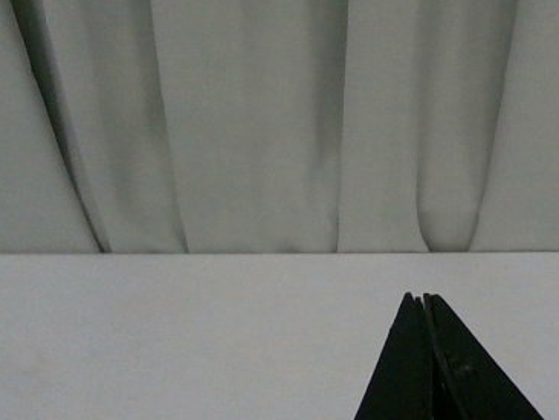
Along the viewing direction, how far away is point (486, 132)? [cm] Roughly is fine. Tell me briefly. Answer: The distance between the lens and point (486, 132) is 50cm.
depth of point (400, 202)
[cm] Roughly is fine. Tell me briefly. Answer: The scene depth at point (400, 202) is 54cm.
Please compare point (556, 419) and point (52, 373) and say which is nearer to the camera. Use a full sentence. Answer: Point (556, 419) and point (52, 373) differ in depth, and the closer of them is point (556, 419).
From the camera, how far is point (327, 361)? [cm] Roughly is fine. Tell me briefly. Answer: Looking through the camera, point (327, 361) is about 49cm away.
So how far away from us is point (49, 17) in this picture? [cm] Roughly is fine. Tell me briefly. Answer: In camera coordinates, point (49, 17) has a depth of 46cm.
